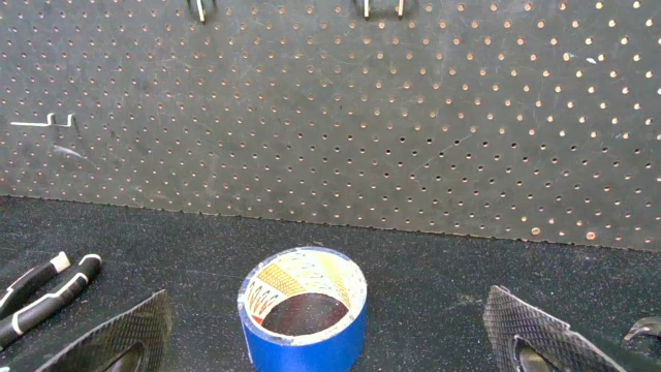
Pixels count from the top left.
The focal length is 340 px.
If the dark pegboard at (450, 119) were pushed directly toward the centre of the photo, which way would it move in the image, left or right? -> Left.
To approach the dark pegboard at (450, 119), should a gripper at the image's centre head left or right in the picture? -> Right.
